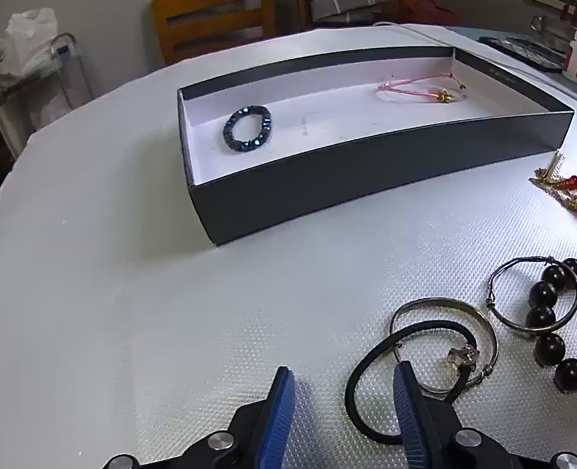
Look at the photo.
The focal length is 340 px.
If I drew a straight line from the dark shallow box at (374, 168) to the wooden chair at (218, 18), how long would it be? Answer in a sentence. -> It's about 1131 millimetres.
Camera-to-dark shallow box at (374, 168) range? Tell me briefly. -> 185 millimetres, roughly.
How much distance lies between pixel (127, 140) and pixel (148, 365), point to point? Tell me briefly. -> 258 millimetres
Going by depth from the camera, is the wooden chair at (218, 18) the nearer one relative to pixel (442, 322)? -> no
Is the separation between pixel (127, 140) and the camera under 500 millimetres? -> yes
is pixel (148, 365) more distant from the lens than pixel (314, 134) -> no
